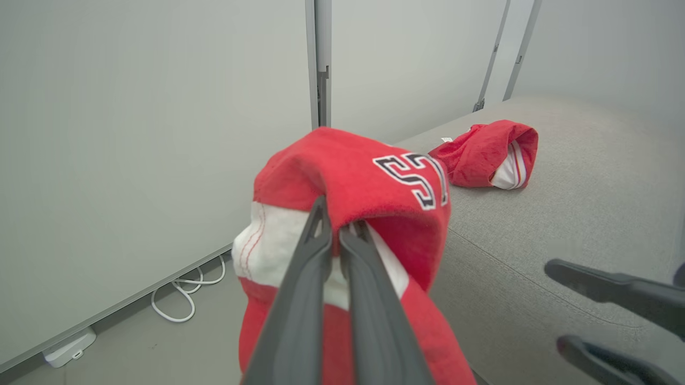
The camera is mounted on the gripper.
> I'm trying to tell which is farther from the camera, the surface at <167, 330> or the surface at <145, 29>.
the surface at <167, 330>
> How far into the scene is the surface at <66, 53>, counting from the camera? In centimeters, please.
36.6 centimetres
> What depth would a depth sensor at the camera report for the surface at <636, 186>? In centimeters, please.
46.3 centimetres
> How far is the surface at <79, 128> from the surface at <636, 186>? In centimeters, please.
99.6 centimetres
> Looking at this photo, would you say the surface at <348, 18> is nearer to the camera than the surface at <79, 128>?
no
